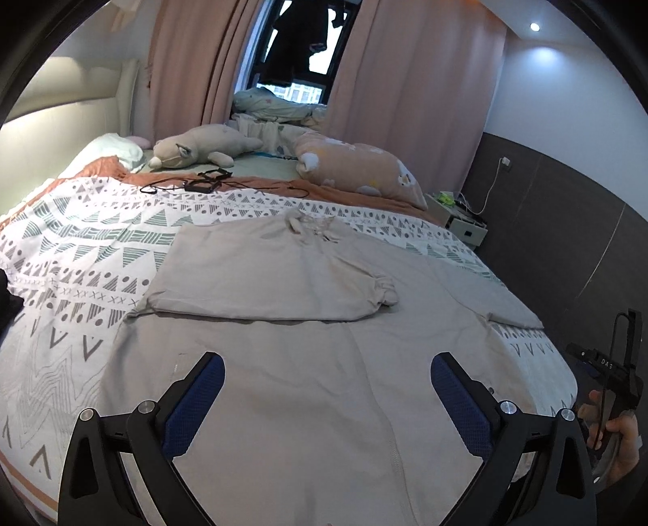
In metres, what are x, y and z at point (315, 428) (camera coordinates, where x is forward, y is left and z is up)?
(0.241, 0.010, -0.162)

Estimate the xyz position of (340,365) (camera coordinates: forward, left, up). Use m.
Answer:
(0.327, -0.022, -0.115)

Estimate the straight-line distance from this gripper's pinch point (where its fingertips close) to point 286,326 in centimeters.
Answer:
24.5

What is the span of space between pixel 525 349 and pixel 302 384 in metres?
0.556

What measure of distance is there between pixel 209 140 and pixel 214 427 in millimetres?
1234

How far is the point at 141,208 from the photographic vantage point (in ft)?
1.802

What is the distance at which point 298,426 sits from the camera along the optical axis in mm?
239

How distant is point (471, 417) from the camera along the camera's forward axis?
6.5cm

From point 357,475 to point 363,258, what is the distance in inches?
19.01

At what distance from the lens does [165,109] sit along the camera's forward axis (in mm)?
1047

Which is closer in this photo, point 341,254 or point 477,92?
point 341,254

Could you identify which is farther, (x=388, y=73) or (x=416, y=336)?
(x=388, y=73)

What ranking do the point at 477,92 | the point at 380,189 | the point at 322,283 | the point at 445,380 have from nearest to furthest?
the point at 445,380 < the point at 322,283 < the point at 380,189 < the point at 477,92

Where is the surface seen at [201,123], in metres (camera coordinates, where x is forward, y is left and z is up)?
(1.185, 0.771, 0.987)

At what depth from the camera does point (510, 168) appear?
133.4cm

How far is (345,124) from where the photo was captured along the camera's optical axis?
1376mm

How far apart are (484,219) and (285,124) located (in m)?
1.662

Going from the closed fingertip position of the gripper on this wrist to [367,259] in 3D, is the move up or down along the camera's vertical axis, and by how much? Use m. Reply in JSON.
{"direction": "up", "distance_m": 0.089}

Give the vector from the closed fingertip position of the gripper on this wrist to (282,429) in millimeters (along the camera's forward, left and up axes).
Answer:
(100, 45, -125)

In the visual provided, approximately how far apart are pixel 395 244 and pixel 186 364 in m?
0.644

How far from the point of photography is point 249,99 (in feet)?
4.416

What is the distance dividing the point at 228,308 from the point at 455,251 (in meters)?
0.796

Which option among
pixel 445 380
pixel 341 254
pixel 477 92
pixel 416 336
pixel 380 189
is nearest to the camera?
pixel 445 380

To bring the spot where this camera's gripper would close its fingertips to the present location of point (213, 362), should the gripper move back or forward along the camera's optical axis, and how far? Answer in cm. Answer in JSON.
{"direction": "back", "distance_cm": 3.5}

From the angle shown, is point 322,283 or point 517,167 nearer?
point 322,283

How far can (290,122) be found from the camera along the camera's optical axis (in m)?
1.543

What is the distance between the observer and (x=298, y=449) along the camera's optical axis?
21.5 centimetres
